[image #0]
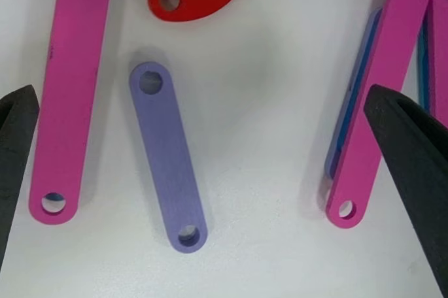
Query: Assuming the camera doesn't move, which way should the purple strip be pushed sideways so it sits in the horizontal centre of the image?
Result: right
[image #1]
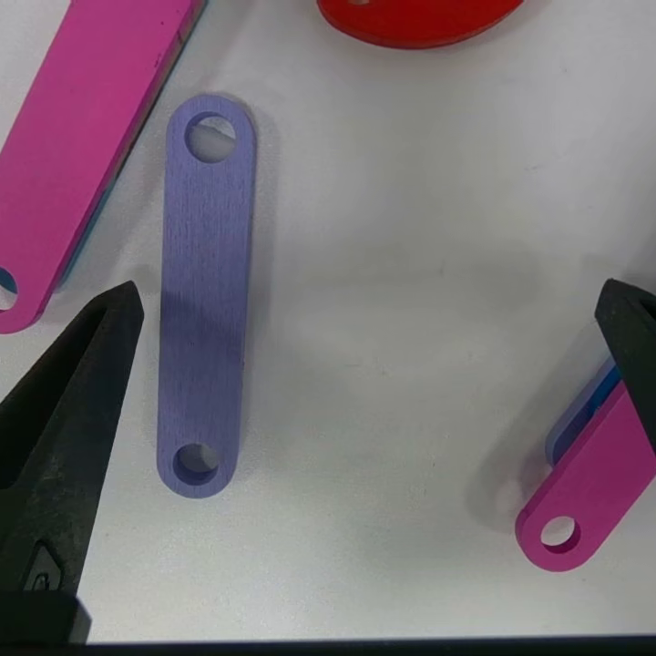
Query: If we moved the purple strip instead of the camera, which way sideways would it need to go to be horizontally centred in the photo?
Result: right
